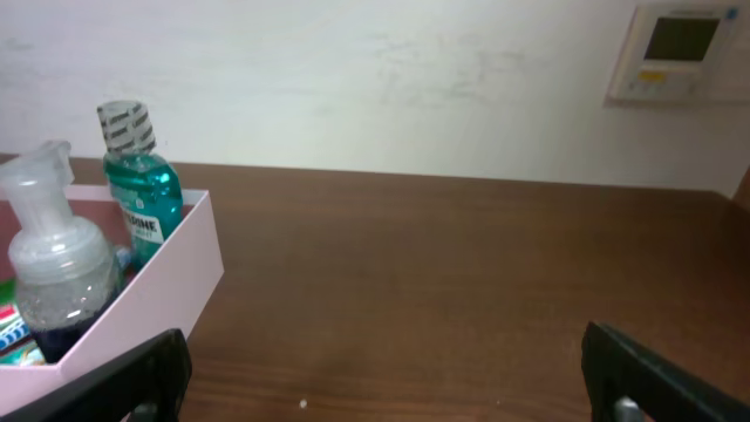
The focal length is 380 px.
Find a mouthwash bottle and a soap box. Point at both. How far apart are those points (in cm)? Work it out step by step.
Mouthwash bottle: pixel (142, 176), depth ≈ 29.3 cm
Soap box: pixel (159, 304), depth ≈ 26.9 cm
Offset in the image plane ≈ 9.7 cm
Depth offset = 29.3 - 26.9 = 2.4 cm
Distance = √(offset in the image plane² + depth offset²) = √(9.7² + 2.4²) = 10.0 cm
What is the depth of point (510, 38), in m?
0.520
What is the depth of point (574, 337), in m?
0.331
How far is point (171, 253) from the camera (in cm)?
28.7
